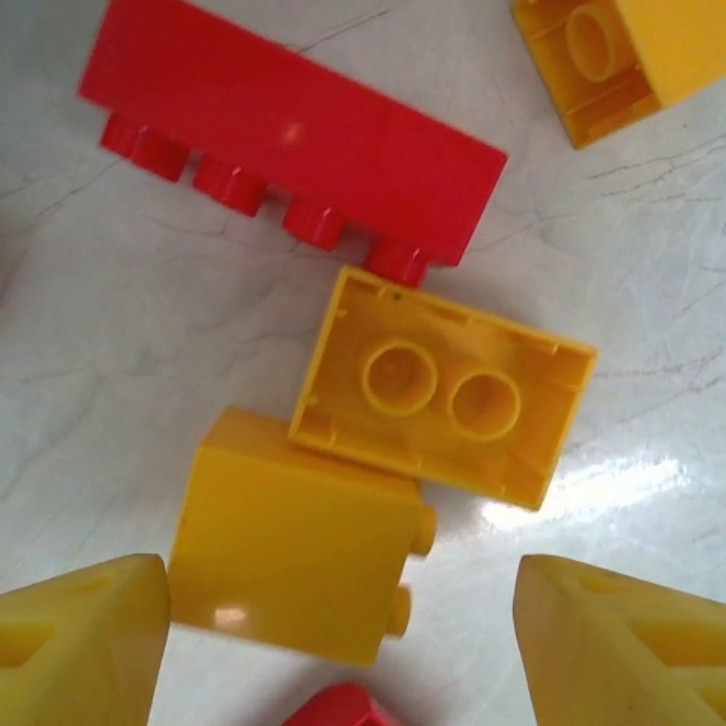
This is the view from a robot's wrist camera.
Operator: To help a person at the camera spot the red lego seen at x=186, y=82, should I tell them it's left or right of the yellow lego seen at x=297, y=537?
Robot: left
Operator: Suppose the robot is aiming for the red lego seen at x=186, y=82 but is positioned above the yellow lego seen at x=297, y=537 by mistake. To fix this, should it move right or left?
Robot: left
